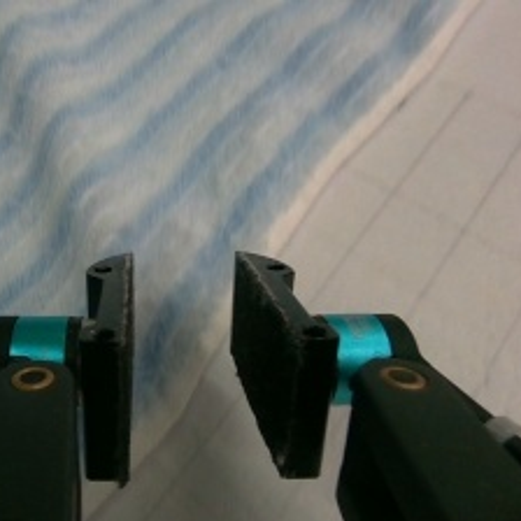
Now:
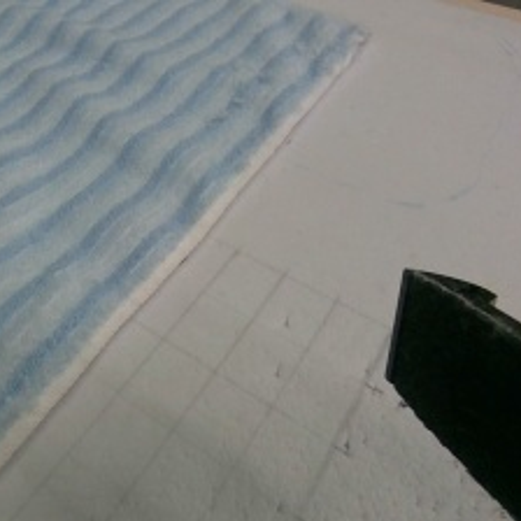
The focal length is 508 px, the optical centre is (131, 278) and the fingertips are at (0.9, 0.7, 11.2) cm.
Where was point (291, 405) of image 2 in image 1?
out of view
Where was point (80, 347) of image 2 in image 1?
[303, 182]
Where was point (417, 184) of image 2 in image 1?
out of view
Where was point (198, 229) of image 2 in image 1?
[426, 56]
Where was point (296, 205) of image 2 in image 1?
out of view
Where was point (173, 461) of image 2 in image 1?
[429, 327]
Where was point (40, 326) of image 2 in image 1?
[256, 155]
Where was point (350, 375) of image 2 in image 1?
out of view
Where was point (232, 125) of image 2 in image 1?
out of view
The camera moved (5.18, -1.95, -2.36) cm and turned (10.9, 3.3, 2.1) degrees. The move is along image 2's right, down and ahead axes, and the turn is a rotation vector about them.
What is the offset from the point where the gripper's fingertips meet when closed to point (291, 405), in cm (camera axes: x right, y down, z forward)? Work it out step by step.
Same point in image 1: out of view, so can't triangulate
Depth by eye ≈ 15.0 cm
Right of the camera = (x - centre x) × depth / focal length = (291 - 131) × 15.0 / 508 = 4.7 cm
Down from the camera = (y - centre y) × depth / focal length = (405 - 278) × 15.0 / 508 = 3.8 cm
From the fingertips = (right, down, depth) - fingertips = (4.7, 3.8, 15.0) - (0.9, 0.7, 11.2) = (3.8, 3.1, 3.8) cm
Would closing now pinch that exact spot? no
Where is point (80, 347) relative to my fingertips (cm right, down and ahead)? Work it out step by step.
Same point in image 1: (303, 182)
Lens distortion: small
Corrected for the turn = (303, 182) rotated by (-10.9, -3.3, -2.1) degrees = (266, 275)
Disparity in x = 266 - 80 = 186 px
Pixels from centre = 266 - 131 = 135 px
Depth = (focal length × move right - pixels from centre × move ahead) / disparity = (508 × 5.18 - 135 × (-2.36)) / 186 = (2631.44 - (-318.6)) / 186 = 2950.04 / 186 = 15.9 cm
Right of the camera = (x - centre x) × depth / focal length = (80 - 131) × 15.9 / 508 = -1.6 cm
Down from the camera = (y - centre y) × depth / focal length = (347 - 278) × 15.9 / 508 = 2.2 cm
From the fingertips = (right, down, depth) - fingertips = (-1.6, 2.2, 15.9) - (0.9, 0.7, 11.2) = (-2.5, 1.5, 4.7) cm
Would closing now pinch that exact spot? no
